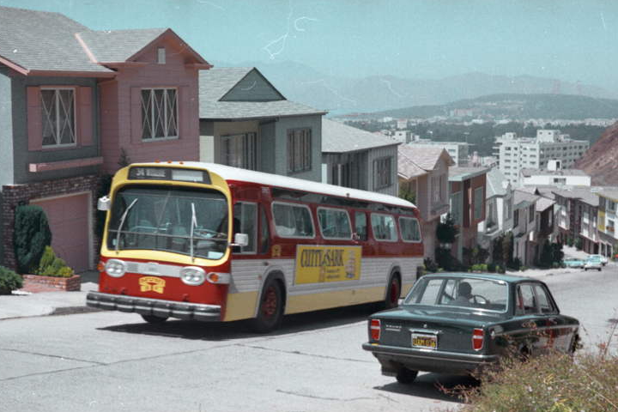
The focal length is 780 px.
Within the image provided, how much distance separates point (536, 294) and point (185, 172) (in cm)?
573

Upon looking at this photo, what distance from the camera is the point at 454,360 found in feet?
28.7

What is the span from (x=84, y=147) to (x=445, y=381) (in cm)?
1560

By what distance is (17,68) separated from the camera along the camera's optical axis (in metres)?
19.4

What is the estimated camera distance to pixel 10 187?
19814 millimetres

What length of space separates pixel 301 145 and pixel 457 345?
27267mm

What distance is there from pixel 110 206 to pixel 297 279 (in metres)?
3.72

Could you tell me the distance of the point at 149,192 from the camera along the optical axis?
1281cm

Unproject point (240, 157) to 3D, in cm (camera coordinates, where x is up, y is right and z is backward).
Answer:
(196, -276, -3164)

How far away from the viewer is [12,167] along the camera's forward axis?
19.9 m

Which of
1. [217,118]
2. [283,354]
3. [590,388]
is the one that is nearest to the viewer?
[590,388]

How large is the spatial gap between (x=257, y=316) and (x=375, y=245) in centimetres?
562

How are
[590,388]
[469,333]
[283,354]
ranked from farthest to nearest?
[283,354] → [469,333] → [590,388]

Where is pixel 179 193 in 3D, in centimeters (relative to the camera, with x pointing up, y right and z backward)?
(20, -209, -1264)

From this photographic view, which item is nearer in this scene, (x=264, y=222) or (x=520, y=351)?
(x=520, y=351)

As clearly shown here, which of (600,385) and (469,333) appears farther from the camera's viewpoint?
(469,333)

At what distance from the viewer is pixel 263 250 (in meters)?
13.3

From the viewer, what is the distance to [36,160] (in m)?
20.6

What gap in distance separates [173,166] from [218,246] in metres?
1.51

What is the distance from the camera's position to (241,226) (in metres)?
12.7

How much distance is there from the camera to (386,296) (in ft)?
63.2

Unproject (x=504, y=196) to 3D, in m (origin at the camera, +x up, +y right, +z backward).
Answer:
(0.89, 19.23, -77.26)

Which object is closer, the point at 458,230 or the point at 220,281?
the point at 220,281
